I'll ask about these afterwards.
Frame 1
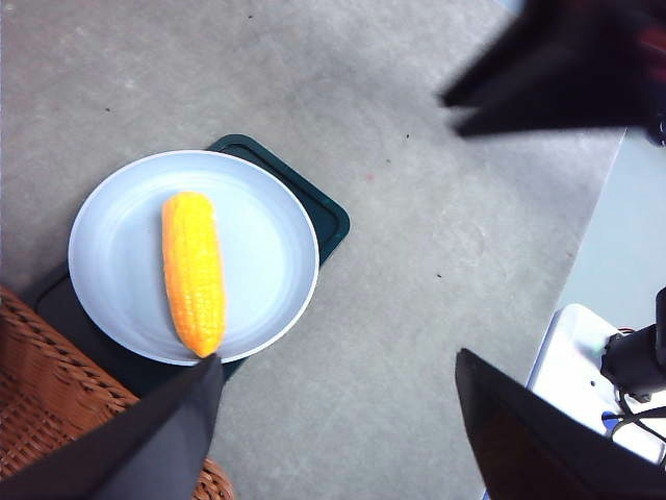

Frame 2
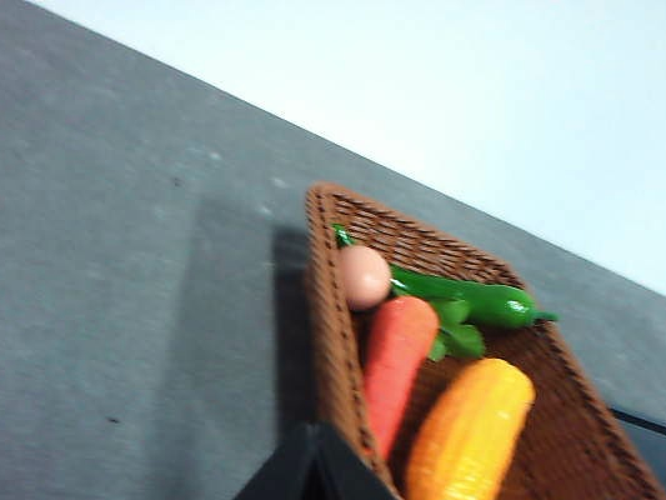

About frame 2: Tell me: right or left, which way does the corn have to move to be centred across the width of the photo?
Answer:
Left
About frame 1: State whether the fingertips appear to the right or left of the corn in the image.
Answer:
Right
